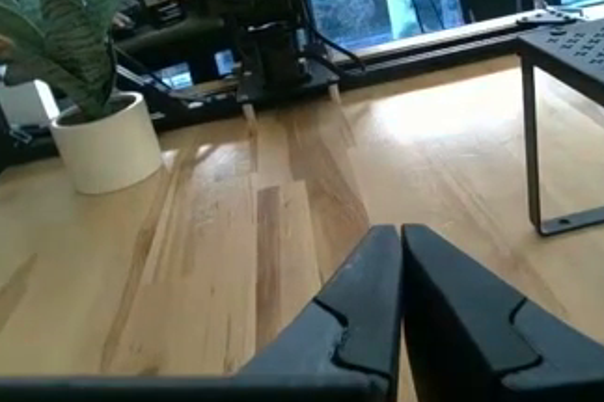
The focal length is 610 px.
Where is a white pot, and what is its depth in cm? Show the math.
Pixel: (107, 147)
Edge pixels: (64, 158), (152, 129)
Apparent size = √((152 - 64)² + (158 - 129)²) = 93 px
Physical size ≈ 9.0 cm
Distance from the camera = focal length × physical size / apparent size = 610 × 9.0 / 93 = 59.0 cm
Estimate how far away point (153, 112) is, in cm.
75.5
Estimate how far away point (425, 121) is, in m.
0.624
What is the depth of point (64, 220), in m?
0.564
